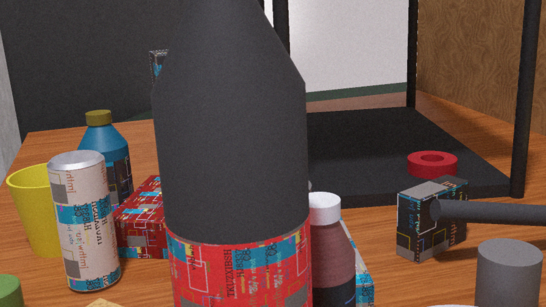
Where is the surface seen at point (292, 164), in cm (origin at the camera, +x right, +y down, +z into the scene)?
(1.1, 0.6, 31.3)

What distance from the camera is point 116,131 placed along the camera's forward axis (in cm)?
71.1

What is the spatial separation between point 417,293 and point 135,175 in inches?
20.05

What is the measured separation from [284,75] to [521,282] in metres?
0.284

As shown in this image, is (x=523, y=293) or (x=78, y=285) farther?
(x=78, y=285)

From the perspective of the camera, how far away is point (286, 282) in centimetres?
32.8

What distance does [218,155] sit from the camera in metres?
0.295

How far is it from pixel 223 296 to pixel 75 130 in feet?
3.117

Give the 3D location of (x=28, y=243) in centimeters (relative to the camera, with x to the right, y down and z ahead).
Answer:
(-28.9, 10.7, 68.1)

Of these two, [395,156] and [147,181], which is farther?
[395,156]

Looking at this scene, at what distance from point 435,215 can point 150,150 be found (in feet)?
1.976

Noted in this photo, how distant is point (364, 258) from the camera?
60.8cm

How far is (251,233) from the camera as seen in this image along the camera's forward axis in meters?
0.309

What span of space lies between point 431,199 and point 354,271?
0.650ft

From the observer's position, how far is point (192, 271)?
0.323 metres

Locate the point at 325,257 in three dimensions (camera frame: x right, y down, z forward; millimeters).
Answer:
(36, 72, 398)

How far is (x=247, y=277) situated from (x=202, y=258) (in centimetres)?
2.7

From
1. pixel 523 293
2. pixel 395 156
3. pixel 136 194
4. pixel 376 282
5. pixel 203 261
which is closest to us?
pixel 203 261

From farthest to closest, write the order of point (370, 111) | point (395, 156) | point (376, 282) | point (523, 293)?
1. point (370, 111)
2. point (395, 156)
3. point (376, 282)
4. point (523, 293)

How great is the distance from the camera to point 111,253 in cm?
56.9

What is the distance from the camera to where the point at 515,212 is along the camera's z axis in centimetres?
56.9

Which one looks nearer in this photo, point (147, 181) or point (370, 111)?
point (147, 181)

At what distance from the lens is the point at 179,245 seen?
0.324 m
